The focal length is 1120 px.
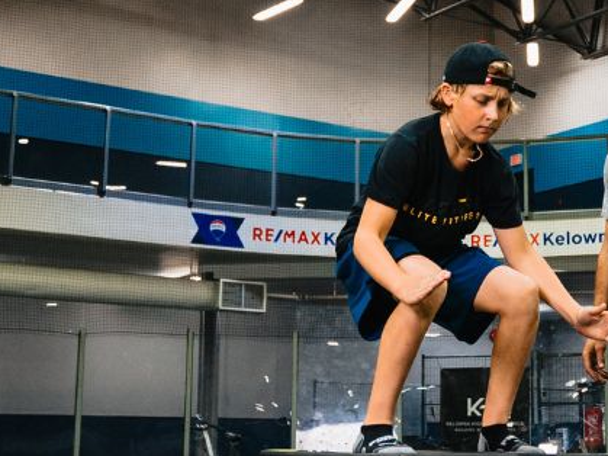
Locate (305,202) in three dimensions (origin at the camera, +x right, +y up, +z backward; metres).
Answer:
(0.03, 0.30, -13.30)

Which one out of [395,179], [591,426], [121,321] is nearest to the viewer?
[395,179]

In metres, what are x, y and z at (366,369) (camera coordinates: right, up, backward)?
(0.77, -1.75, -13.82)

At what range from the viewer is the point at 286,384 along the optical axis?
13.3m

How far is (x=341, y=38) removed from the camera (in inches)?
706

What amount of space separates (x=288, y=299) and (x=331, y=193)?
72.2 inches

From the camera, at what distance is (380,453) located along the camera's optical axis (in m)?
2.05

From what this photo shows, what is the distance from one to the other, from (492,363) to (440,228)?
0.38 m

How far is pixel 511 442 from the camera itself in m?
2.62

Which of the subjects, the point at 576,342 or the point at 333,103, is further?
the point at 333,103

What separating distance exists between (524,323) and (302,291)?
40.9 feet

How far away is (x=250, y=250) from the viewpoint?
43.0 feet

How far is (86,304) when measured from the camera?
14619 millimetres

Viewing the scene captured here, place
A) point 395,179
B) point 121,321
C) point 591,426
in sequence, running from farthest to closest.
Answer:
1. point 121,321
2. point 591,426
3. point 395,179

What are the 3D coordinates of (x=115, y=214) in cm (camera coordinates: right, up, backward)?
(-202, 14, -1261)

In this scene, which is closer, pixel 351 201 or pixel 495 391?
pixel 495 391

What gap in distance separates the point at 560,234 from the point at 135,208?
481cm

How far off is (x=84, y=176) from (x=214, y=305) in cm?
228

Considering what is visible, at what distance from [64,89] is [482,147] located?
13.9 metres

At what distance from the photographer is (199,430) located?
12824 mm

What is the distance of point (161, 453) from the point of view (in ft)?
43.1

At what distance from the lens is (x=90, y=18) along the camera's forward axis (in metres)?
16.5

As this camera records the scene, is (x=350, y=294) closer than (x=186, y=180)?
Yes
